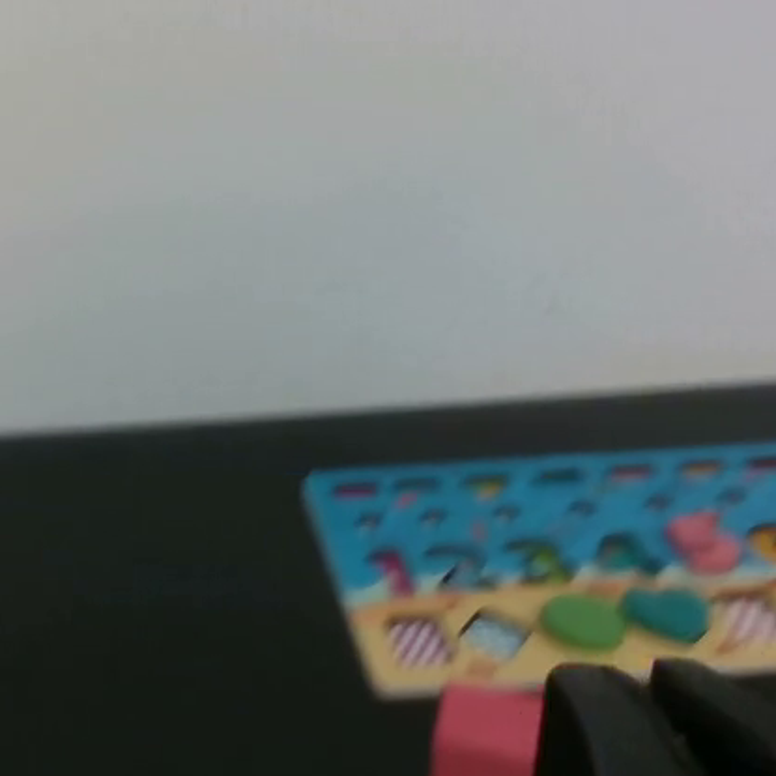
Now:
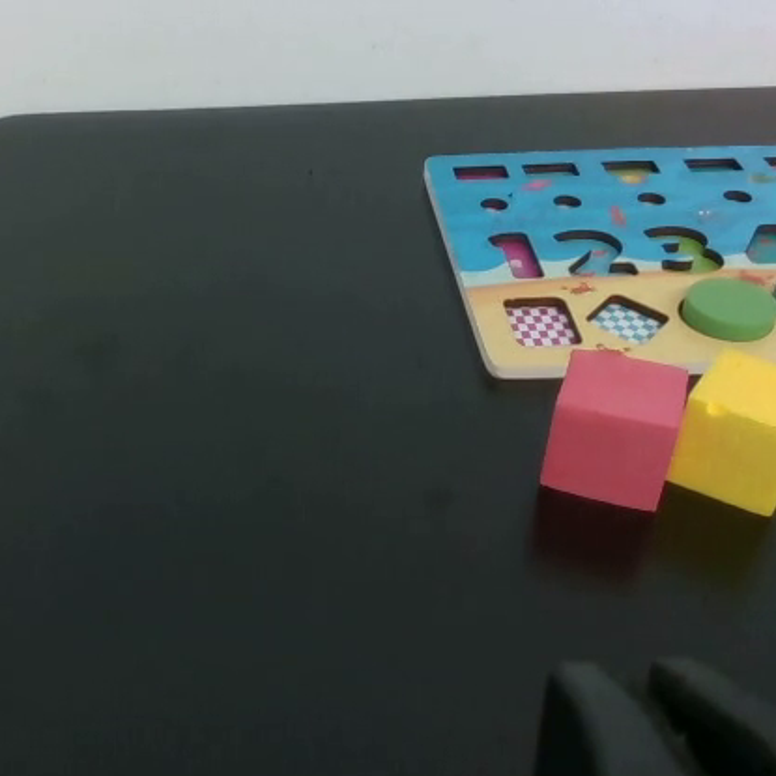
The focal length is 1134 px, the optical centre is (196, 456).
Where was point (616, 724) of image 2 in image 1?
on the gripper
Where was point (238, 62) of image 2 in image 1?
[136, 390]
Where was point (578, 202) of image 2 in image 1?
[443, 517]
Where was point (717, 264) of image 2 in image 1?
[568, 576]
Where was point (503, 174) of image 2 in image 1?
[375, 491]
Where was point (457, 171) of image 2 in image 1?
[334, 488]
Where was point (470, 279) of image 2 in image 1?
[352, 598]
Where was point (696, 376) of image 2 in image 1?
hidden
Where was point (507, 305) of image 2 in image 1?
[387, 623]
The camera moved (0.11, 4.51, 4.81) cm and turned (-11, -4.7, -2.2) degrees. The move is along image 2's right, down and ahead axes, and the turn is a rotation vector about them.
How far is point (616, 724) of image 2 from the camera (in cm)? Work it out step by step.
Match in image 1: it moves with the camera, so can't triangulate
Depth by eye ~ 9.7 cm
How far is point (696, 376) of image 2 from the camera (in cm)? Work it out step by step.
Match in image 1: hidden, so can't triangulate
Depth by eye ~ 44.7 cm
